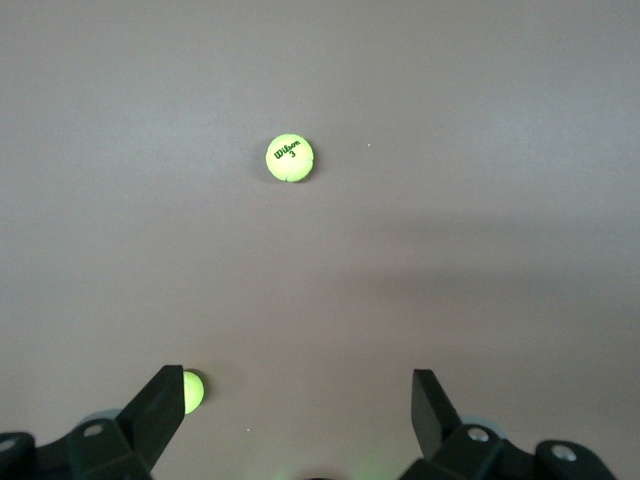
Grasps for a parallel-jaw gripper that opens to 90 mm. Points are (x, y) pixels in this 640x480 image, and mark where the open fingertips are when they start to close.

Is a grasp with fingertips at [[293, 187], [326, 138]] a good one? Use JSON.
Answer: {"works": false, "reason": "slips"}

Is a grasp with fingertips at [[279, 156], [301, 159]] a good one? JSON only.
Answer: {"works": false, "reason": "too_narrow"}

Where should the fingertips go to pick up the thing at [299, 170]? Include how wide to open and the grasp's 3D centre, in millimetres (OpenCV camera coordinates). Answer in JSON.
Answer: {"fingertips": [[277, 185], [303, 131]], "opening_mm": 87, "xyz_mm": [-48, -126, 572]}

